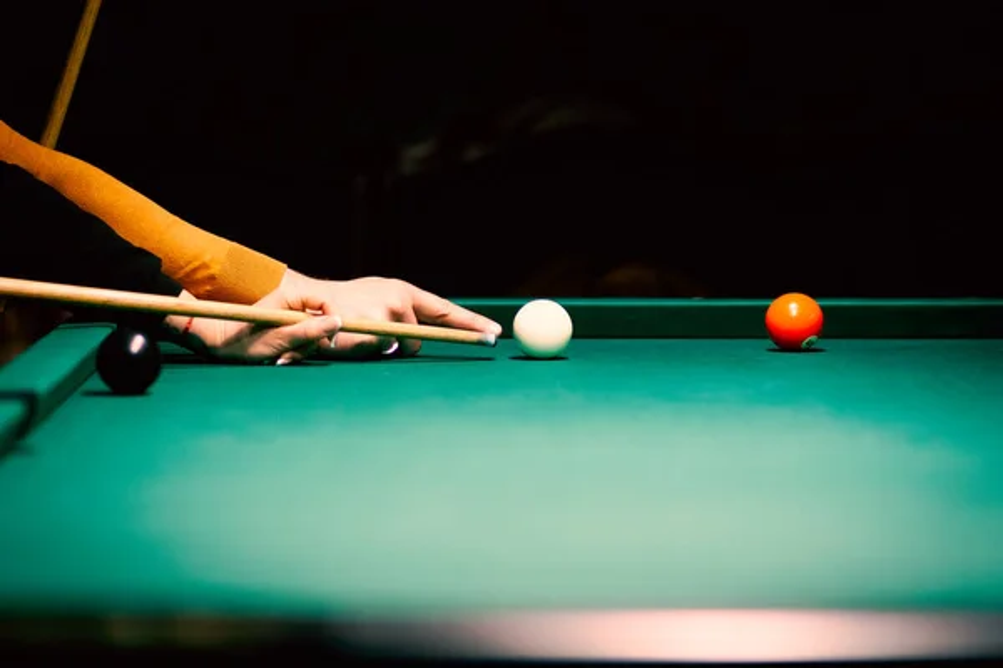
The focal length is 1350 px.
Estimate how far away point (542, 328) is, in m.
3.424
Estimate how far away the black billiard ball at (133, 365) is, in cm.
255.1
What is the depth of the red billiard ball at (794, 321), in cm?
361.5
